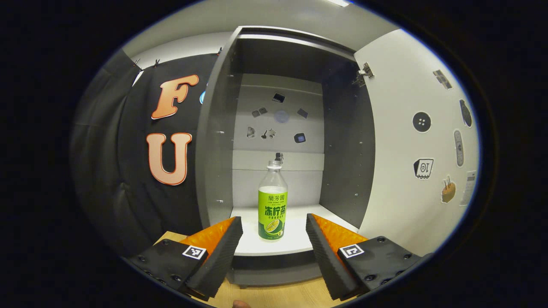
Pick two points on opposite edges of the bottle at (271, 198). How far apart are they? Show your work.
Physical size ≈ 5.9 cm
Edge pixels: (258, 198), (287, 199)
Size in pixels = √((287 − 258)² + (199 − 198)²) = 29 px
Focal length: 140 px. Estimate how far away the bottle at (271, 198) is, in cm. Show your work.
Depth = focal length × physical size ÷ size in pixels = 140 × 5.9 ÷ 29 = 28.5 cm
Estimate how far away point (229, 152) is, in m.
0.411
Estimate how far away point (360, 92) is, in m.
0.299
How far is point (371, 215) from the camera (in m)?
0.230
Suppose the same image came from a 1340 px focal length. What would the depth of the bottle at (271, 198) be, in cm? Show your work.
Depth = focal length × physical size ÷ size in pixels = 1340 × 5.9 ÷ 29 = 272.6 cm
